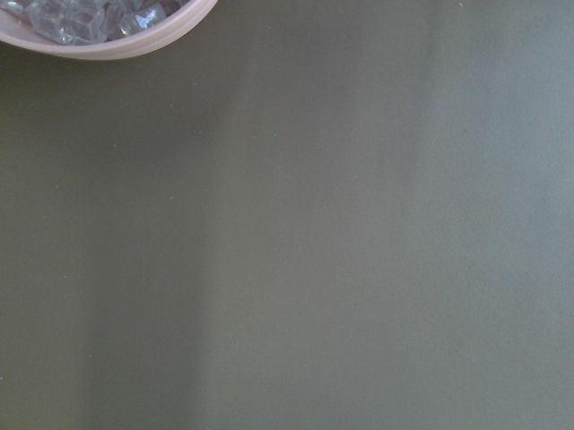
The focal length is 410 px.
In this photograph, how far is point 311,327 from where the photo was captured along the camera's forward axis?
0.329m

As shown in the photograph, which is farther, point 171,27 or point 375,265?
point 375,265

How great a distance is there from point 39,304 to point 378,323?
264 mm

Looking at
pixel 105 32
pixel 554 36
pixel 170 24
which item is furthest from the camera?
pixel 554 36

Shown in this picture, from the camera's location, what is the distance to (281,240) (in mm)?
324

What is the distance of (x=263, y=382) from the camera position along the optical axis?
33.0 cm

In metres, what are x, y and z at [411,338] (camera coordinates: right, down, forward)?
(0.099, 0.100, 0.332)

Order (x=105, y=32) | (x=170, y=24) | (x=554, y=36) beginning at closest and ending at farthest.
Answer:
(x=170, y=24) → (x=105, y=32) → (x=554, y=36)

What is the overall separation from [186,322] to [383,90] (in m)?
0.238

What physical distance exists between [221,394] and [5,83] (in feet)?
0.951

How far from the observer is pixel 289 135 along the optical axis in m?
0.320

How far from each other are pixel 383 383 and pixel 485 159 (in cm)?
19.6

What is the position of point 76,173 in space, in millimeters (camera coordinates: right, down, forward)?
(-161, -31, 316)

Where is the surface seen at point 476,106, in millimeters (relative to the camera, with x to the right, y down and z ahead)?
(147, -84, 324)

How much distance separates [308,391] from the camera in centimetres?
33.2

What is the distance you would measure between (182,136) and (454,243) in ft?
0.749

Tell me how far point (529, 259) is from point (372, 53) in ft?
0.676

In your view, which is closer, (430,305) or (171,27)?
(171,27)

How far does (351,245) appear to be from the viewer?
0.327 metres

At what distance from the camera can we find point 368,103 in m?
0.321

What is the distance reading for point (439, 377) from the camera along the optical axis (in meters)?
0.335

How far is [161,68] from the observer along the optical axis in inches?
12.35

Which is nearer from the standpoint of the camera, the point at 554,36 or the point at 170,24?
the point at 170,24
